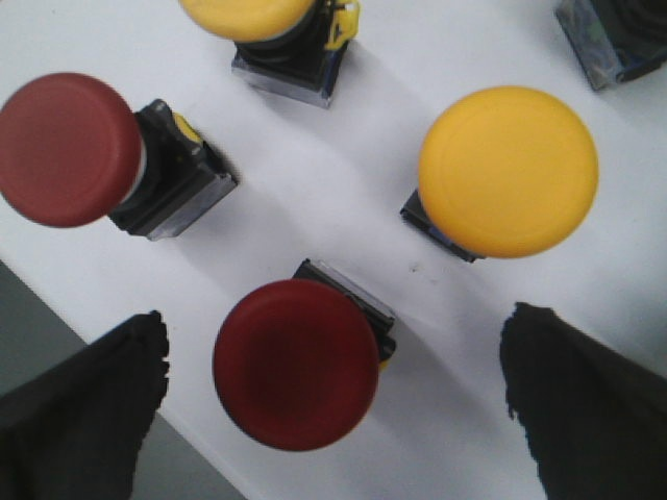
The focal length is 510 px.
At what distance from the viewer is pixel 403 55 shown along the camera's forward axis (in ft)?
0.621

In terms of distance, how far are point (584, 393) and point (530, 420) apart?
0.021 metres

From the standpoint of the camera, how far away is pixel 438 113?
18.7cm

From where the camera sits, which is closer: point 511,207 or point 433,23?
point 511,207

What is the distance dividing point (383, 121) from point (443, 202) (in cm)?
8.4

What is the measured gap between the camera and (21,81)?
0.677 feet

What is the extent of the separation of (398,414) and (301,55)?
0.127 meters

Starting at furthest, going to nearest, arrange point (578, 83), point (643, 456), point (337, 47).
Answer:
point (578, 83), point (337, 47), point (643, 456)

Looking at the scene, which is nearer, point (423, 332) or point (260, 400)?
point (260, 400)

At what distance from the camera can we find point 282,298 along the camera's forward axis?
0.381ft

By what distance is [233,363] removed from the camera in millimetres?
115

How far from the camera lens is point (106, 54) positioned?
0.203 meters

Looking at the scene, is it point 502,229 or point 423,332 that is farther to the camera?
point 423,332

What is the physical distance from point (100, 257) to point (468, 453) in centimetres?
15.5

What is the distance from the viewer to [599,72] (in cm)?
17.2

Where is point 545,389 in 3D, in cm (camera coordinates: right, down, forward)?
(3.8, 2.9, 9.2)

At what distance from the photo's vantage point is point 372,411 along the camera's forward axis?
18.5 cm

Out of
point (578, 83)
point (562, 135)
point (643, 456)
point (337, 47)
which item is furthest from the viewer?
point (578, 83)

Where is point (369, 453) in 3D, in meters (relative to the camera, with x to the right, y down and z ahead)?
(0.013, 0.081, 0.184)

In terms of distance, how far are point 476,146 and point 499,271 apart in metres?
0.083

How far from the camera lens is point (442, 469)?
0.594 feet

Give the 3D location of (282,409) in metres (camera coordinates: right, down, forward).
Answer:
(-0.011, 0.040, 0.113)
